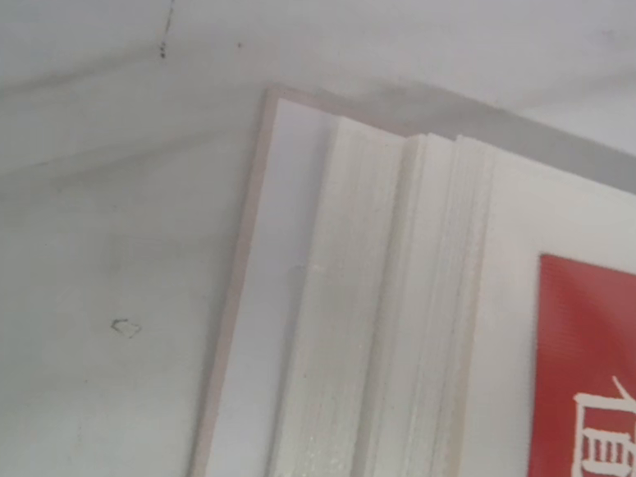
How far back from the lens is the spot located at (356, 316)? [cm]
The camera is 15.1 centimetres from the spot located at (356, 316).
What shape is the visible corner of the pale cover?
It is a roughly right-angled corner.
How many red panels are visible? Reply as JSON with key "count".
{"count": 1}
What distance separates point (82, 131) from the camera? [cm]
About 13.3 centimetres.
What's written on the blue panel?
The panel is red, not blue; it bears a white character.
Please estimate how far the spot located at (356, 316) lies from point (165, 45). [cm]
The distance is about 8.3 centimetres.
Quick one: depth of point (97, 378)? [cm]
Around 13.0 centimetres.
